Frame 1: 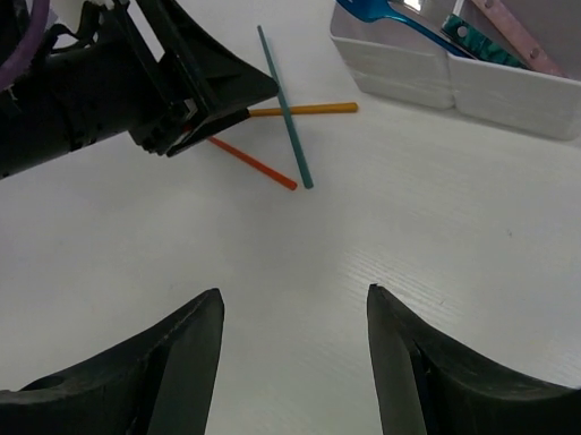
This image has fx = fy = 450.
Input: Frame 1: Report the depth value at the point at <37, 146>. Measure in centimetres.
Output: 26 centimeters
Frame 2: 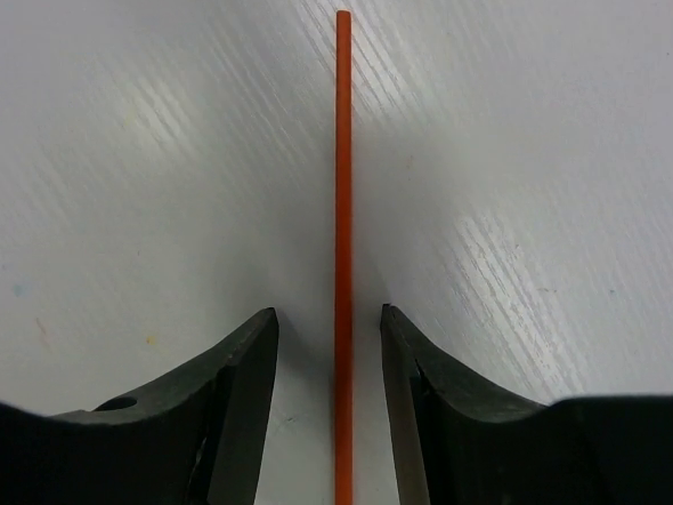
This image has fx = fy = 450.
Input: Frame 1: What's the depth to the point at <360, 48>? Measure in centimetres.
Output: 33 centimeters
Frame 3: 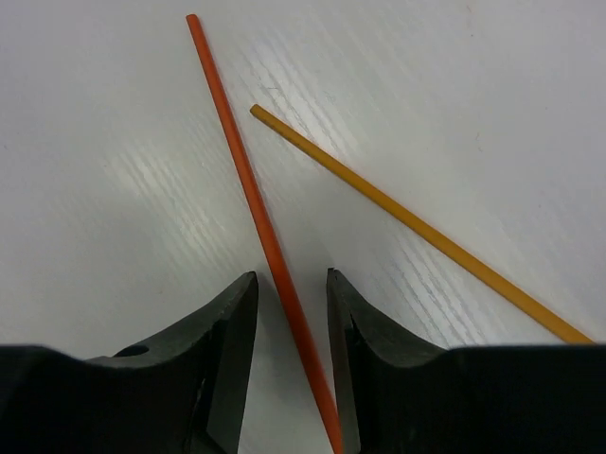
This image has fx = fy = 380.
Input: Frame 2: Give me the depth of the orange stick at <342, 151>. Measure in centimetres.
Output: 14 centimeters
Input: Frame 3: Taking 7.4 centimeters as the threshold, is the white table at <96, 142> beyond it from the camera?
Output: yes
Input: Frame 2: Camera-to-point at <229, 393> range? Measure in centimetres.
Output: 8 centimeters
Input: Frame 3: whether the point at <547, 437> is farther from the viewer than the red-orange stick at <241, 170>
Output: no
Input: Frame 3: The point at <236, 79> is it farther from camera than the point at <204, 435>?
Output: yes
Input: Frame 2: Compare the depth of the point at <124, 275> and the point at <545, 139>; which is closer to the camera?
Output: the point at <545, 139>
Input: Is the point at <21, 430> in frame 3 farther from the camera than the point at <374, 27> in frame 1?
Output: no
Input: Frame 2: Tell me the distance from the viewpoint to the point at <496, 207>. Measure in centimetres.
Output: 14 centimeters
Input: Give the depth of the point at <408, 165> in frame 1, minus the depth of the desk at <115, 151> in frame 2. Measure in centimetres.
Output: 21 centimeters
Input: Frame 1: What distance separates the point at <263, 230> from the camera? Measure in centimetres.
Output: 39 centimeters
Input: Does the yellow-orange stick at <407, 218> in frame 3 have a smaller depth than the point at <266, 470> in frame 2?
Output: yes
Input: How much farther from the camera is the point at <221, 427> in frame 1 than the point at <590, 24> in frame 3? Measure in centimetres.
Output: 21 centimeters
